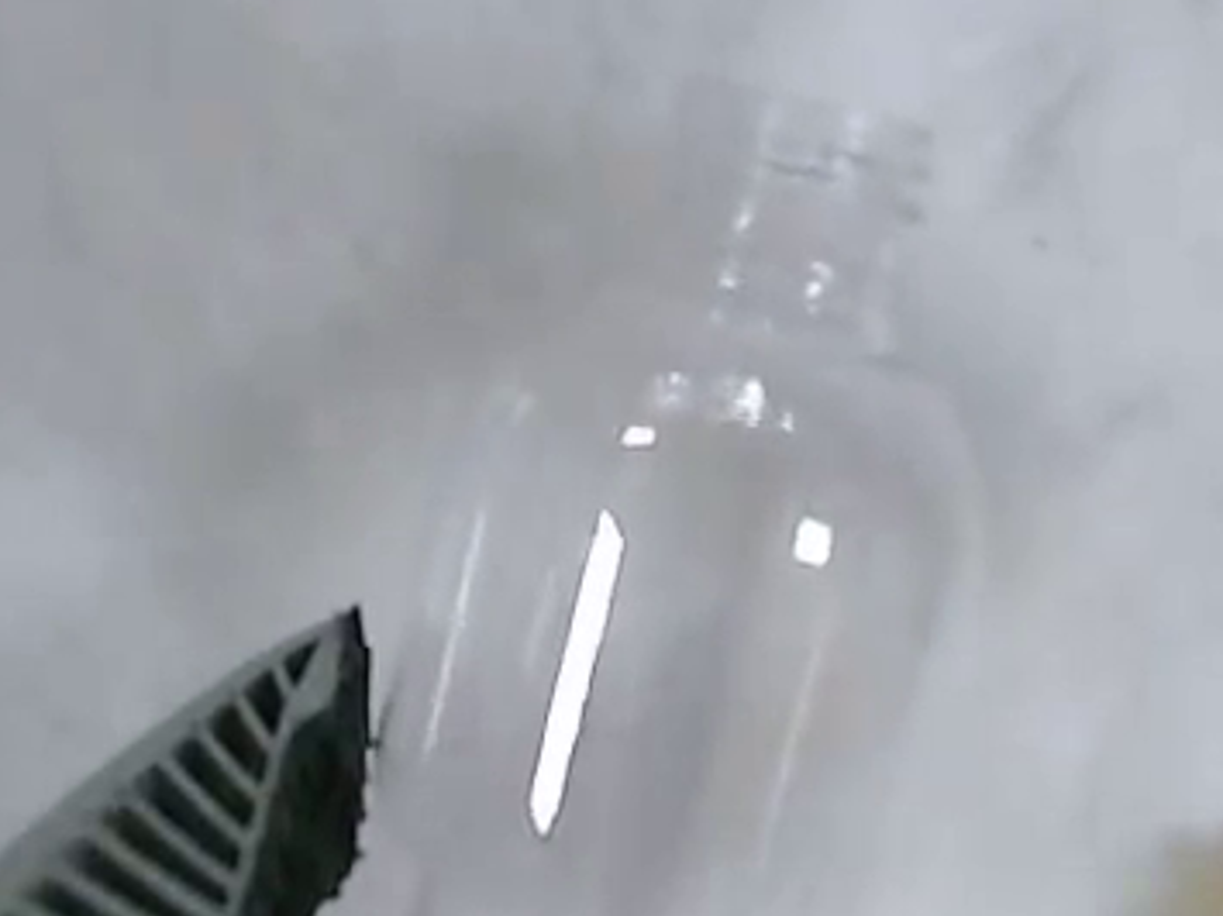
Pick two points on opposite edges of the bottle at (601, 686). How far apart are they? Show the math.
Real span ≈ 4.6 cm
Opposite edges: (410, 628), (884, 774)
Apparent span = √((884 − 410)² + (774 − 628)²) = 496 px
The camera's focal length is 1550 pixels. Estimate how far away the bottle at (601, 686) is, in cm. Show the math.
Distance = focal length × real span / apparent span = 1550 × 4.6 / 496 = 14.4 cm
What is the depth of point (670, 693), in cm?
14.5
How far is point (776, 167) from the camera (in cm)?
13.4
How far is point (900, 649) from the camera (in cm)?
14.3
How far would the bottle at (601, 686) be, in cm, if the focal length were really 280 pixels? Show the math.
Distance = focal length × real span / apparent span = 280 × 4.6 / 496 = 2.6 cm
